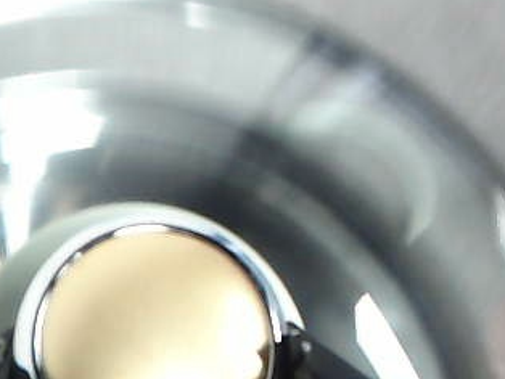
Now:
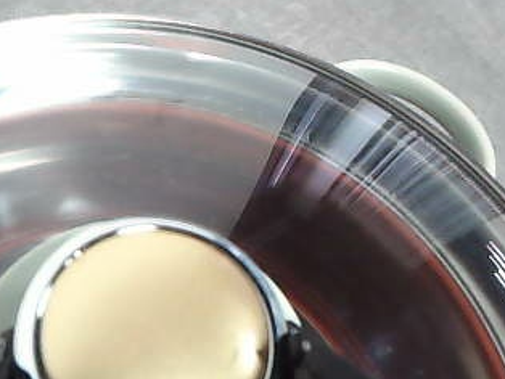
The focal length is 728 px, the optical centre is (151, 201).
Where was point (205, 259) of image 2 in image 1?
moved
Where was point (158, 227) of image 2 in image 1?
moved
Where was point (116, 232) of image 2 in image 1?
moved
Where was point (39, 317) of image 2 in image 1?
moved
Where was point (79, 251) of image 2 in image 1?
moved
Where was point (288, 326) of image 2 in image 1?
on the gripper
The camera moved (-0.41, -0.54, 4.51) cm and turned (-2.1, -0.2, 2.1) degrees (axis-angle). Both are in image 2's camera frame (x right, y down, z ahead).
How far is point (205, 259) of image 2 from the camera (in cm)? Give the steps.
Same point in image 1: it moved, so can't triangulate
Estimated depth ≈ 12.2 cm
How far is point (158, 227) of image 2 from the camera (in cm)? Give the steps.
Same point in image 1: it moved, so can't triangulate
Estimated depth ≈ 12.5 cm
